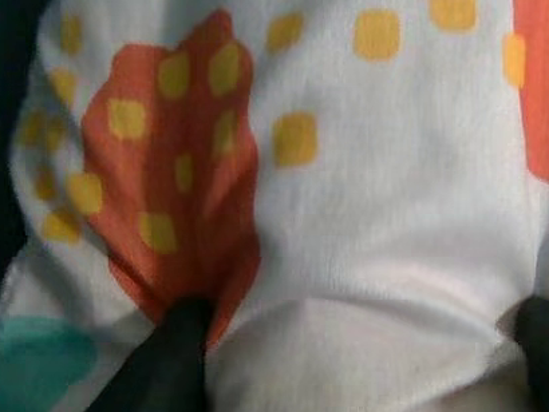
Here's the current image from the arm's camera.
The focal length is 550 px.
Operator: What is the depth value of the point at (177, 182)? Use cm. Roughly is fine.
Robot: 10
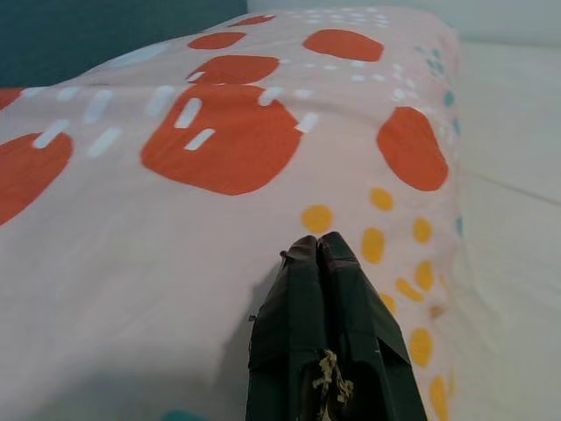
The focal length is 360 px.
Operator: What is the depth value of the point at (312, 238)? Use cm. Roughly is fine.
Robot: 11
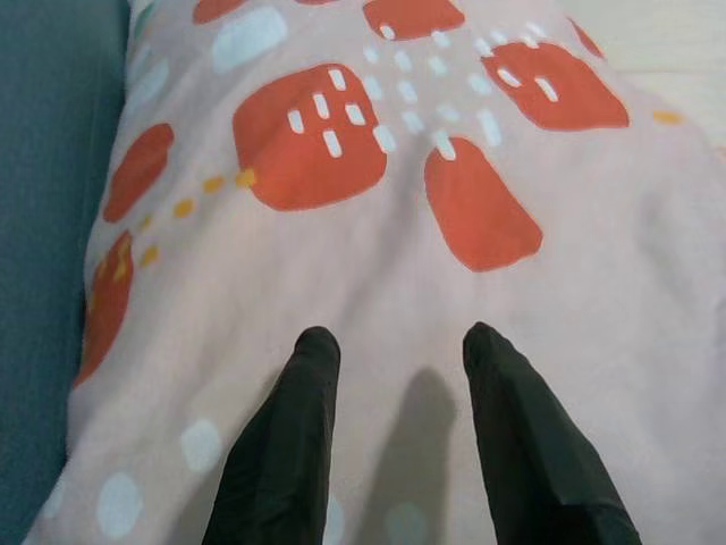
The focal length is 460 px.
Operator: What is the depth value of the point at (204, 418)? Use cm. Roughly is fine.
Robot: 13
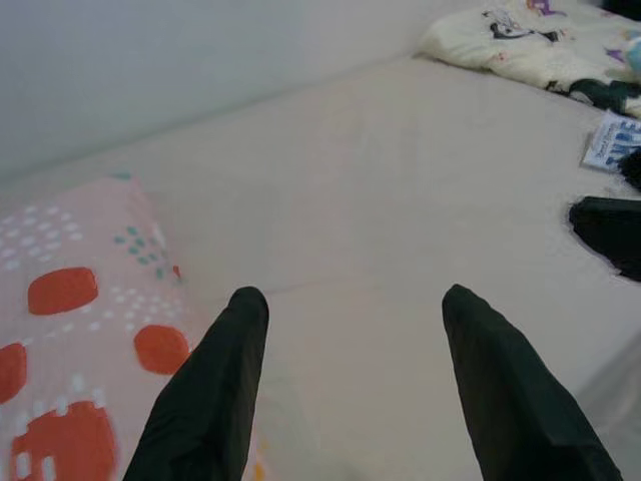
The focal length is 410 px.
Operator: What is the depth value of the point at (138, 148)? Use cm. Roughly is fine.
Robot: 81
